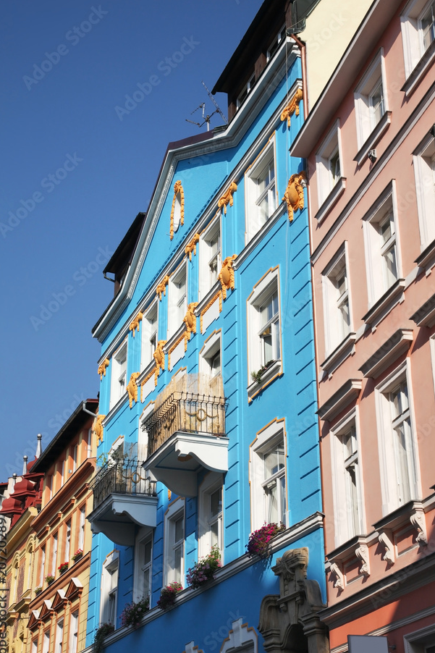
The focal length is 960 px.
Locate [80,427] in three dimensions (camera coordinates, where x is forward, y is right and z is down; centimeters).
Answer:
(3720, -529, 390)

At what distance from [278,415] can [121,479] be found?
7.99 meters

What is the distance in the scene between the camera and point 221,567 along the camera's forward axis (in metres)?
20.0

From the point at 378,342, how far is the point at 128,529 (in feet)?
44.9

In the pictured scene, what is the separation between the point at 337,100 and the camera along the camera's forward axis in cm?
1867

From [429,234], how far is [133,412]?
16.9 meters

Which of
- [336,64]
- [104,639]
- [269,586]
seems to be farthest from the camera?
[104,639]

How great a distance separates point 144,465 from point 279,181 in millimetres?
7385

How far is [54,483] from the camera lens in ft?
131

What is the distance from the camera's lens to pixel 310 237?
19.3m

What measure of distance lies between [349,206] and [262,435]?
5.15m

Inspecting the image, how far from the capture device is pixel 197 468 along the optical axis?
2276 centimetres

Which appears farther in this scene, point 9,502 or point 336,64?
point 9,502

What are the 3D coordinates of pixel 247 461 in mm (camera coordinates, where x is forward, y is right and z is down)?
(20278, 642, 2848)

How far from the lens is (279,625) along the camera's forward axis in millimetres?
16913

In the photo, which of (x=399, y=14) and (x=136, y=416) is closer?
(x=399, y=14)

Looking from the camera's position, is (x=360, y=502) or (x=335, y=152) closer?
(x=360, y=502)

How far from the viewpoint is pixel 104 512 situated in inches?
1025

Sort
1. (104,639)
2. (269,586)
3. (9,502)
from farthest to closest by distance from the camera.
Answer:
(9,502)
(104,639)
(269,586)

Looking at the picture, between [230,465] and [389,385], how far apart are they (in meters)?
7.10

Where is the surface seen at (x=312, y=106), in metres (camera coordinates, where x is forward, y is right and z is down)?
(20.06, 1.99, -4.60)

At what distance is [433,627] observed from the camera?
1230 centimetres

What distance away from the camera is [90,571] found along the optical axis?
30.6m
